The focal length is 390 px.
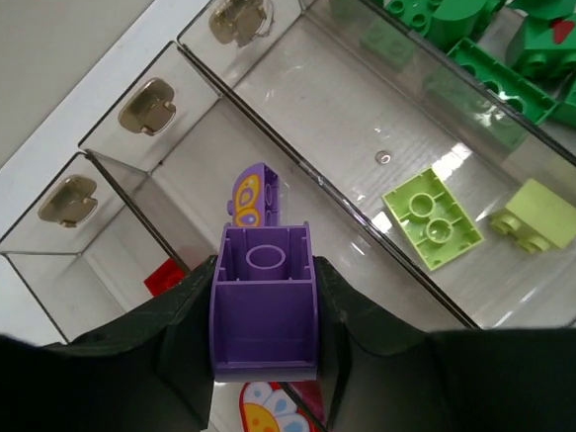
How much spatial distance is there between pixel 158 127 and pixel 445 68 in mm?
170

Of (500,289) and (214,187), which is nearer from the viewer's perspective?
(500,289)

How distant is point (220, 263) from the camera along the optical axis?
129mm

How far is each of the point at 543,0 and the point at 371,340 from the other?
0.210 meters

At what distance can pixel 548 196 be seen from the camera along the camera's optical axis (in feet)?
0.606

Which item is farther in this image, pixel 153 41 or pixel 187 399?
pixel 153 41

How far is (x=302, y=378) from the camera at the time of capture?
0.116m

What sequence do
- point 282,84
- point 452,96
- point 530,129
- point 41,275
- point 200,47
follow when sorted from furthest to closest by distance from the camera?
point 41,275 > point 282,84 > point 200,47 > point 452,96 > point 530,129

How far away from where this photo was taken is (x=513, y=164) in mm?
206

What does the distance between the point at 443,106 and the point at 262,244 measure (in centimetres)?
14.6

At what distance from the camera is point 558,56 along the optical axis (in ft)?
0.652

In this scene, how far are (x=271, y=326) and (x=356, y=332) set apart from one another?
44 millimetres

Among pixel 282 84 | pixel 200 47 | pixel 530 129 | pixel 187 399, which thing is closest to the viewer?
pixel 187 399

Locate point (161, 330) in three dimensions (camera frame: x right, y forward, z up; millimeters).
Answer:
(-26, 78, -23)

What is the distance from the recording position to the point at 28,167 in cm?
29.8

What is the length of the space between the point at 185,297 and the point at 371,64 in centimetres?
20.3

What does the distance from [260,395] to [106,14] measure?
27.5 cm

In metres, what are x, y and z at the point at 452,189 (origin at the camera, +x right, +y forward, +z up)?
(0.096, 0.227, 0.016)

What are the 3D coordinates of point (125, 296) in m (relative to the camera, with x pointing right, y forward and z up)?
(-0.113, 0.265, -0.056)

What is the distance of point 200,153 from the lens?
0.265 metres

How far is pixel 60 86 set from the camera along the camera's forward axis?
0.288 metres

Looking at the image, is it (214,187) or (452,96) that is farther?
(214,187)

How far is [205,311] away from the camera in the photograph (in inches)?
4.61
